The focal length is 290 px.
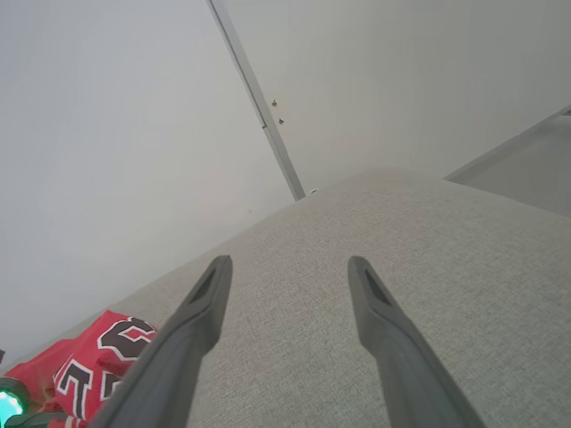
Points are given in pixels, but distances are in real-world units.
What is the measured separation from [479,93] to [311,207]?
2.007 feet

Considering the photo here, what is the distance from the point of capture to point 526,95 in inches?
30.03

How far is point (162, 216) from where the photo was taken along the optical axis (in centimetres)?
56.0

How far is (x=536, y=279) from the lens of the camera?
204mm

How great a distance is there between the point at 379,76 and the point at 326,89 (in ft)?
0.413

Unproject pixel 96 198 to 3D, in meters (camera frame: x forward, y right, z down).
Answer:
(0.510, -0.330, -0.028)

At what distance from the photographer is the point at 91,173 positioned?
1.625ft

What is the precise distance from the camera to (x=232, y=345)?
25.1 cm

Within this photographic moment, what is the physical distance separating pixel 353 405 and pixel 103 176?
20.27 inches

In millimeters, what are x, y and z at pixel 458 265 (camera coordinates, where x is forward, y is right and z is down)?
(238, 141, 42)

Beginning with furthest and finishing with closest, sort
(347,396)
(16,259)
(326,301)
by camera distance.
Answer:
(16,259) > (326,301) > (347,396)

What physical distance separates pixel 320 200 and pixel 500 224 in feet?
0.726

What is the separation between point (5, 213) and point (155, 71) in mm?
339

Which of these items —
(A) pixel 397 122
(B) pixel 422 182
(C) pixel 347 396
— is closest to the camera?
(C) pixel 347 396

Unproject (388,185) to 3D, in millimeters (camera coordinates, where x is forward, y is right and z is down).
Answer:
(393, 138, -39)

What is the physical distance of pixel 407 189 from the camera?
0.367 m

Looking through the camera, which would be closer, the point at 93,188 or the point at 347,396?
the point at 347,396

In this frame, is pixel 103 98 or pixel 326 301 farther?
pixel 103 98

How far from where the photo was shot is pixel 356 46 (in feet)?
1.936

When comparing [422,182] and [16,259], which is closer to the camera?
[422,182]

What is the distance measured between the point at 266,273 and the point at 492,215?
0.751 feet

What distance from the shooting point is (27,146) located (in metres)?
0.449

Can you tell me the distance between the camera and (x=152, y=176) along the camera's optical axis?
532 mm
